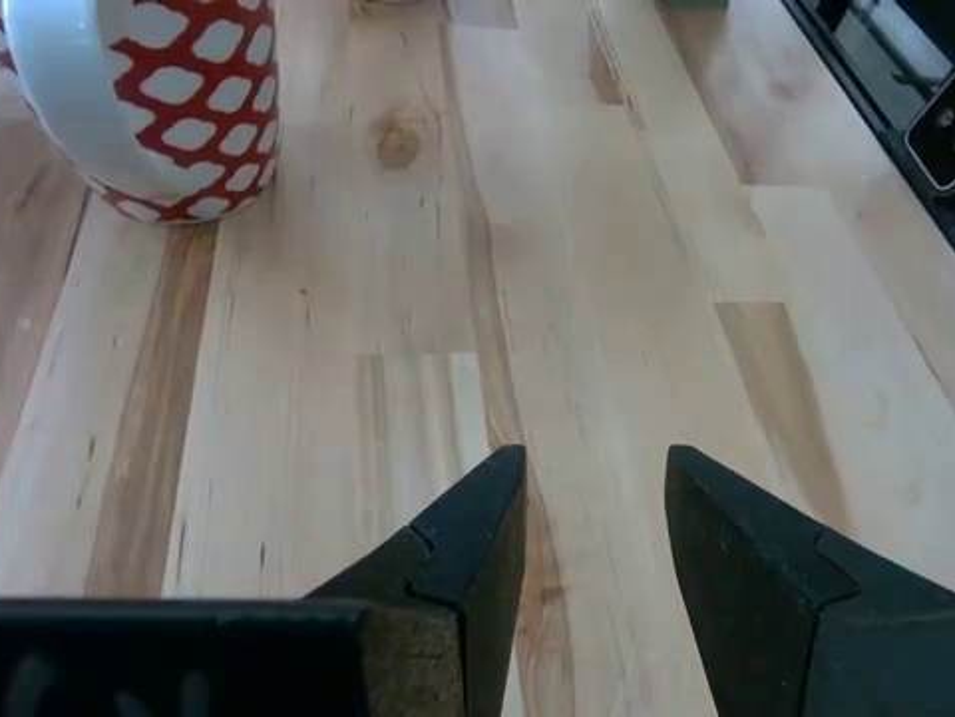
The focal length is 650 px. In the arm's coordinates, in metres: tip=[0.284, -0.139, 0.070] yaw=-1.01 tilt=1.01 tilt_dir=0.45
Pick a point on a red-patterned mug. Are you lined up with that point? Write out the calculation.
Red-patterned mug: at (148, 100)
Going straight down, the gripper lands at: (536, 617)
Offset right in the image ≈ -0.119 m
Offset up in the image ≈ 0.114 m
Image right, in the arm's axes = (cos(yaw), sin(yaw)) = (cos(-1.01), sin(-1.01)) = (0.532, -0.847)
Image up, in the arm's axes = (-sin(yaw), cos(yaw)) = (0.847, 0.532)
Move = offset right * image right + offset up * image up = -0.119 * (0.532, -0.847) + 0.114 * (0.847, 0.532) = (0.033, 0.161) m
Goal = tip + move = (0.284, -0.139) + (0.033, 0.161) = (0.317, 0.022) m
Length of the move = sqrt(0.033^2 + 0.161^2) = 0.164 m
Lined up (within 0.02 m)? 0.164 >= 0.02, so no
